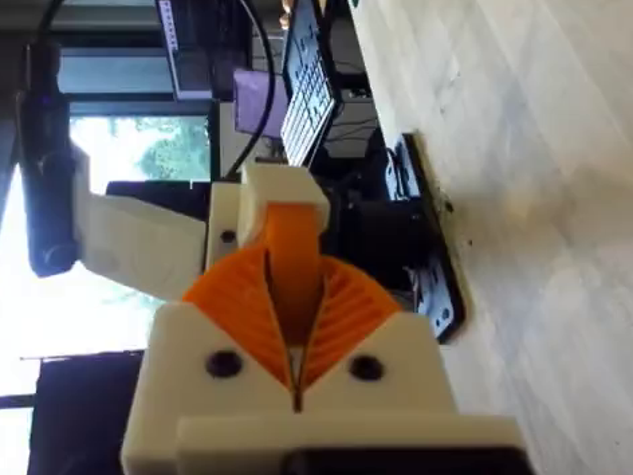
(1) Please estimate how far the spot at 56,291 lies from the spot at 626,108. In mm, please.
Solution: About 2585 millimeters apart.
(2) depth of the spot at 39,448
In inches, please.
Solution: It's 55 inches away.
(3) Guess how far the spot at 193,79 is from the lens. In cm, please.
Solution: It's about 217 centimeters away.
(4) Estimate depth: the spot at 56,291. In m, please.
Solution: Depth: 2.36 meters.
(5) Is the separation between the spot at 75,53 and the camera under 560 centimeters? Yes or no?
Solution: Yes
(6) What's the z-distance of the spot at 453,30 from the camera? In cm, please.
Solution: That's 40 centimeters.
